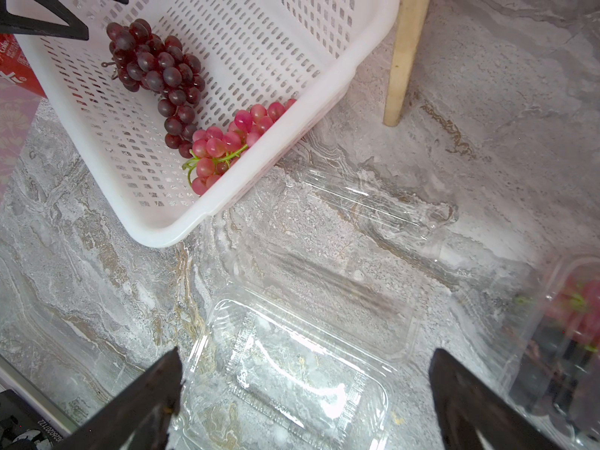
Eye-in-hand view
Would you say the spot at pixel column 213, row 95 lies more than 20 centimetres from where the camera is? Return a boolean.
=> true
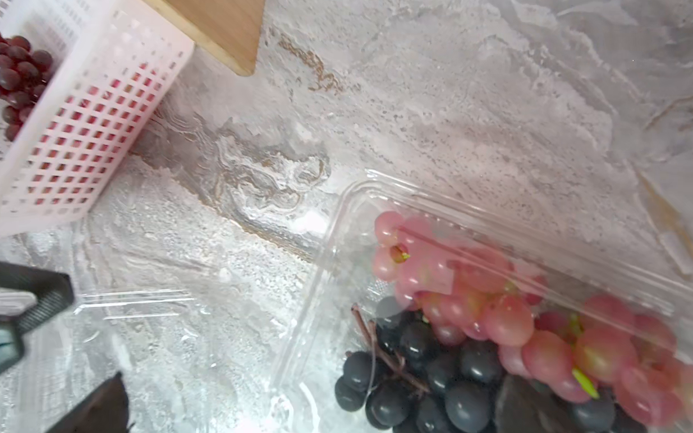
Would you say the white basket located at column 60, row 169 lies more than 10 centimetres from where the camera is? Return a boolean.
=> true
